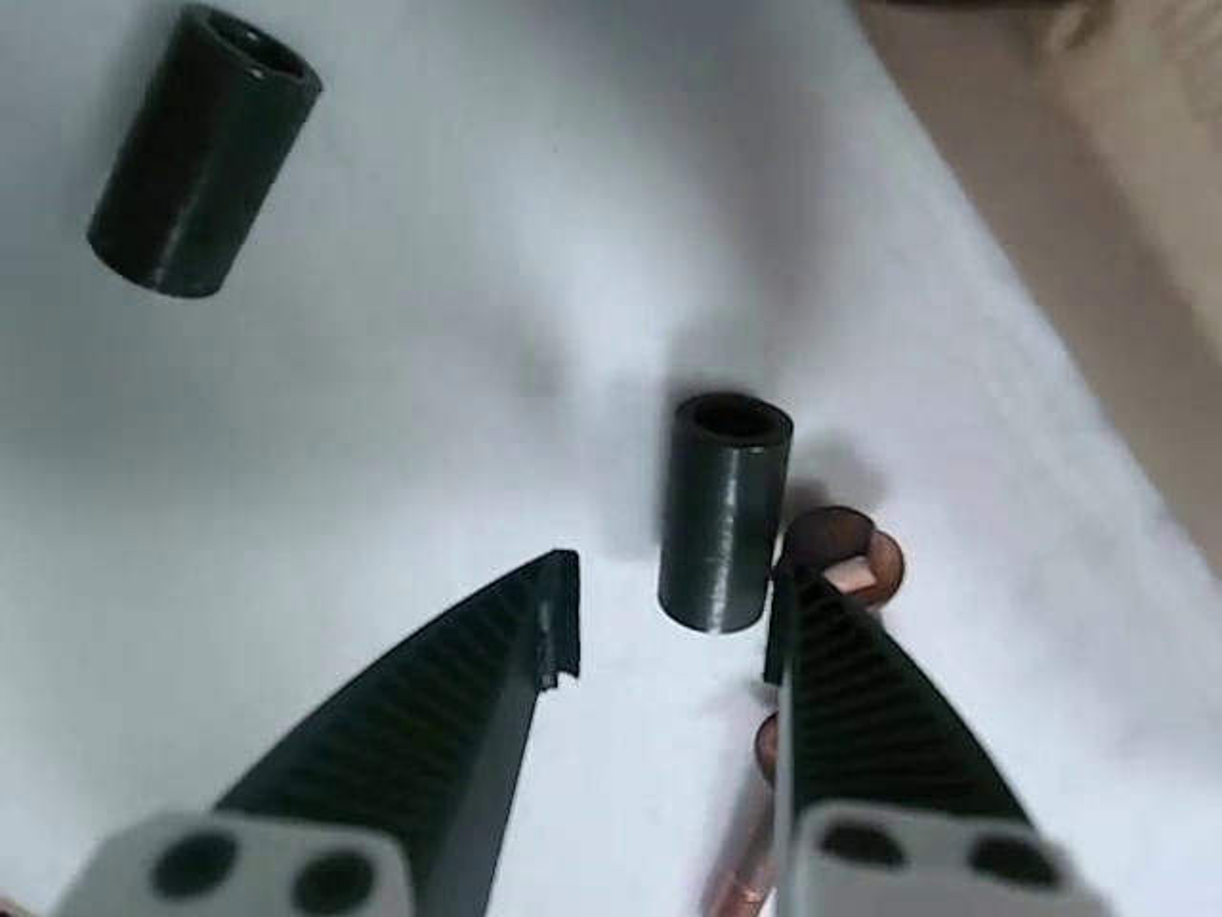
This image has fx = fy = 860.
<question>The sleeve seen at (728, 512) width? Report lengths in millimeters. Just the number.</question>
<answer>17</answer>
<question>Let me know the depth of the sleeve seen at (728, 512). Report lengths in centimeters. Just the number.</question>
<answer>11.8</answer>
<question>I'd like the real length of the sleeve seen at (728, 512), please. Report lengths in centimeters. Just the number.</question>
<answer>3.5</answer>
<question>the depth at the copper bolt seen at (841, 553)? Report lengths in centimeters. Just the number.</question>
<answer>13.2</answer>
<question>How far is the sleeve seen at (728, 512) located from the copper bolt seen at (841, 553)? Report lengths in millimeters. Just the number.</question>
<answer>25</answer>
